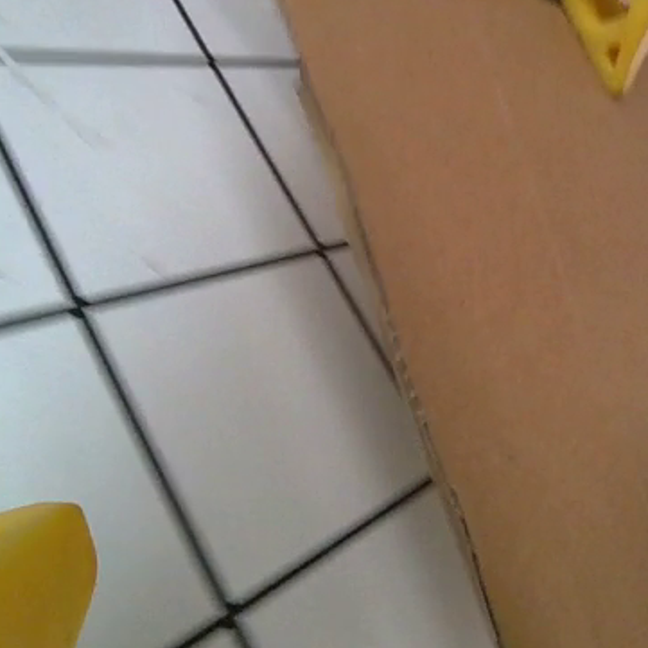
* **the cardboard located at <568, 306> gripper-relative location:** 1 in right, 0 in up and 2 in forward
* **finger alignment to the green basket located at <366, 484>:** can't see any green basket
